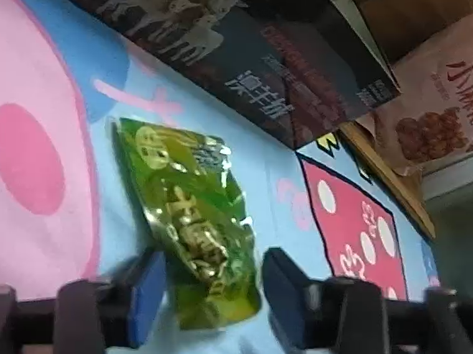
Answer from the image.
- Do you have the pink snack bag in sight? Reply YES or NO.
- YES
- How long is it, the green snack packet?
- 3.2 in
